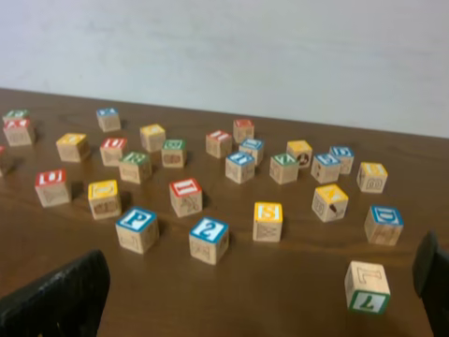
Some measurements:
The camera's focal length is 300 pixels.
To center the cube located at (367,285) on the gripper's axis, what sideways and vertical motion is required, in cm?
right: 9.1, down: 12.6

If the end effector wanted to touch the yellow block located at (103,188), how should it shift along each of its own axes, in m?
left: 0.177, down: 0.093, forward: 0.227

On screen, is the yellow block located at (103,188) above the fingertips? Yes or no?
Yes

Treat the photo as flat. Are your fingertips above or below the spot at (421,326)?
Above

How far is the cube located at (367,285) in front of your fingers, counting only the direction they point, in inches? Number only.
4.7

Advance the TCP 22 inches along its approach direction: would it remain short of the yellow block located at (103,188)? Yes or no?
No

